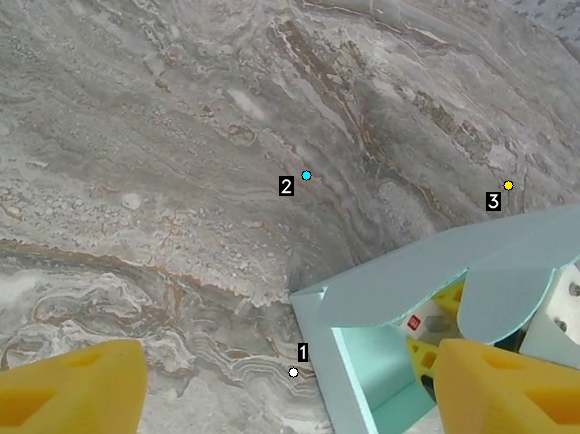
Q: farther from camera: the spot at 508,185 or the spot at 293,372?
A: spot at 508,185
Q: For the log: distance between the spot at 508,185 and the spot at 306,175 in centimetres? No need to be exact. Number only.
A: 28
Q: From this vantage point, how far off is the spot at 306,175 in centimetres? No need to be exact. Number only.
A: 35
